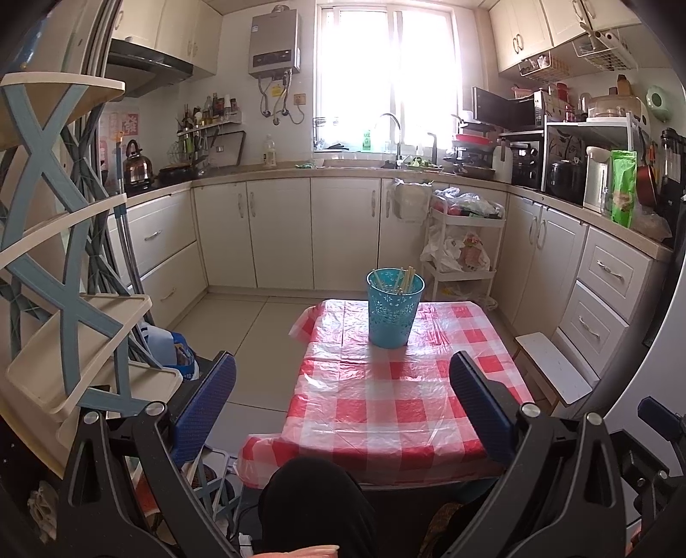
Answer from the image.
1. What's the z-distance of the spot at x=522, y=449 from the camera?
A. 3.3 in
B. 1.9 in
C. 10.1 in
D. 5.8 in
B
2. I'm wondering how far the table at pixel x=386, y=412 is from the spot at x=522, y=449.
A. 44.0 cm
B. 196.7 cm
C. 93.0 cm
A
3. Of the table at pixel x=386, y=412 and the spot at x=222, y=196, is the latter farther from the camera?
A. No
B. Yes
B
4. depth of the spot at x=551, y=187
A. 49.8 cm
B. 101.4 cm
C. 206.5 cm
B
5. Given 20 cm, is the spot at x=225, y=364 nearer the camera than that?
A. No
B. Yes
B
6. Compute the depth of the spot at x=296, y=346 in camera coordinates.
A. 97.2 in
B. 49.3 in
B
